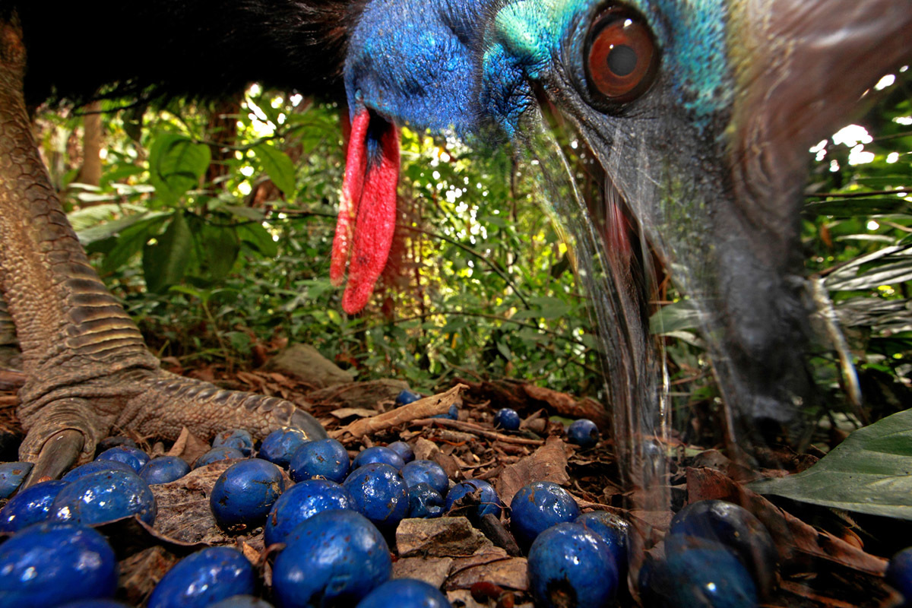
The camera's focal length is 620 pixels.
The actual length of the blue fruit @ (104, 498) is close to 1.0 inches.
The photo places the blue fruit @ (104, 498) at a depth of 6.1 inches.
